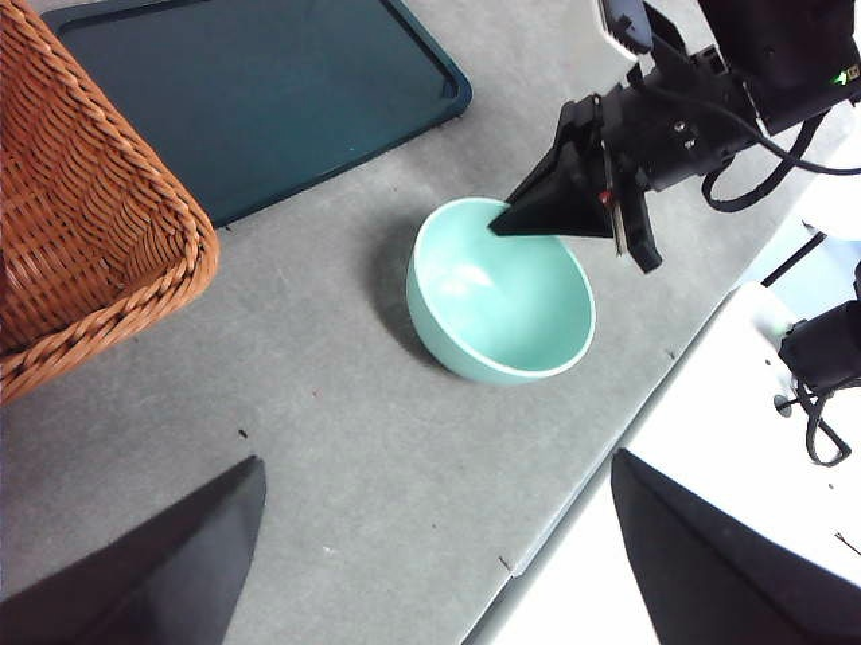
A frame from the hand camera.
Is the basket at [81, 203] to the gripper's left or to its right? Answer in a sentence.
Answer:
Horizontally, the basket at [81, 203] is offset from the gripper to the left.
Is the bowl at [501, 288] to the gripper's left or to its right? Answer in a sentence.
Answer:
Horizontally, the bowl at [501, 288] is offset from the gripper to the right.
Is the tray at [257, 94] to the gripper's left or to its right? Answer in a sentence.
Answer:
Horizontally, the tray at [257, 94] is offset from the gripper to the left.
How far is the bowl at [501, 288] in front of your fingers, counting only the gripper's forward direction in mm? Answer in a sentence.
Answer:
The axial distance from the jaws to the bowl at [501, 288] is 296 mm.
